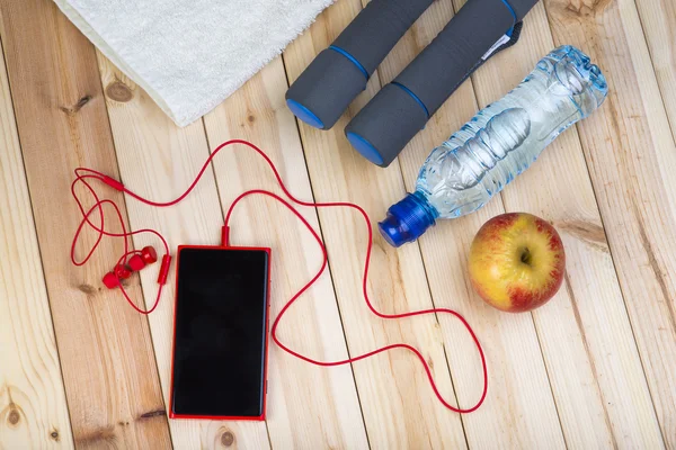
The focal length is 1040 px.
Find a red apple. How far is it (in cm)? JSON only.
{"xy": [516, 262], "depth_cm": 75.3}
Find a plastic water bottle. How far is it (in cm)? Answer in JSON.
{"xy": [498, 144], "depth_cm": 81.0}
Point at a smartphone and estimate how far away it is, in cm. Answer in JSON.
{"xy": [221, 333], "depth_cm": 80.4}
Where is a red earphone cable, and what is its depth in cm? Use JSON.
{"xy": [304, 288], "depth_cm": 81.9}
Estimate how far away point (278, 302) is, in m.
0.819
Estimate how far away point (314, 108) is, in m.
0.784
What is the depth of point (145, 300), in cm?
82.1
